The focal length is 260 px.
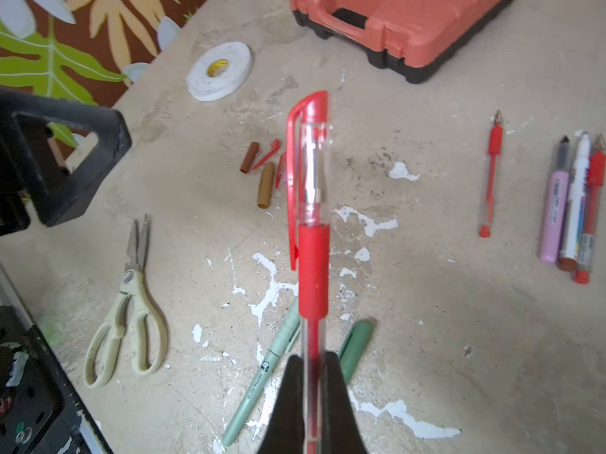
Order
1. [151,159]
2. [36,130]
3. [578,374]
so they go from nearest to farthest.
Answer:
[36,130]
[578,374]
[151,159]

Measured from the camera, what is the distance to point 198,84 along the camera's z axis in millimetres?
438

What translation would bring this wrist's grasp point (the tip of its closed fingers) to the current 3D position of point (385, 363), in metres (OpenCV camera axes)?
(0.069, 0.058, 0.121)

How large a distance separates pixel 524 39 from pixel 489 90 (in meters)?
0.084

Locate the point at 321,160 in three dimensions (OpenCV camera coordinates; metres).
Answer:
(0.006, -0.018, 0.075)

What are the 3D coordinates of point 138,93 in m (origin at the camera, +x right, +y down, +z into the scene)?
(-0.319, -0.244, 0.500)

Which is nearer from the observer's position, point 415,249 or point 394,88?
point 415,249

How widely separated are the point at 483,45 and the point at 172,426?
52.4cm

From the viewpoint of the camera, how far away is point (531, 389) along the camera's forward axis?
0.601ft

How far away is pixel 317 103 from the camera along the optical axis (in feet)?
0.232

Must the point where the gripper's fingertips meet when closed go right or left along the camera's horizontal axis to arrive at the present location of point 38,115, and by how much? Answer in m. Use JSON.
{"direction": "left", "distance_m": 0.125}

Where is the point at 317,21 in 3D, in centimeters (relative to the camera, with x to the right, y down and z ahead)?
(2.2, -28.1, 37.0)

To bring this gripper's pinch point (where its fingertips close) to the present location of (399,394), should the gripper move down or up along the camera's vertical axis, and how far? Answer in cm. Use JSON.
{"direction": "down", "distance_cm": 7.6}

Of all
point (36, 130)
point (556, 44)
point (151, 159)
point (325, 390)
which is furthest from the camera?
point (151, 159)

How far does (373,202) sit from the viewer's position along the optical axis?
0.273 metres

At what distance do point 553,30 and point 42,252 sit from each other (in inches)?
29.22

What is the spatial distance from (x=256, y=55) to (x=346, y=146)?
0.853 ft

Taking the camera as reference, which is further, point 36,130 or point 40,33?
point 40,33

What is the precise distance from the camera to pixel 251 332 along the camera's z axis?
25.8 centimetres

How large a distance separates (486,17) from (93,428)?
0.619 meters

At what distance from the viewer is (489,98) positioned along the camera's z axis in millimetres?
281

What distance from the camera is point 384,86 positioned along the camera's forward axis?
1.085 ft

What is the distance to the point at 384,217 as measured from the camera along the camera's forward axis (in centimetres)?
26.4

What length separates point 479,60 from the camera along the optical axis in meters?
0.304

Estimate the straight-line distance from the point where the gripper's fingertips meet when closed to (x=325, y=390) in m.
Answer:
0.025

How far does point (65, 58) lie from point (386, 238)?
2.065 ft

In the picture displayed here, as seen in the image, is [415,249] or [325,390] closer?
[325,390]
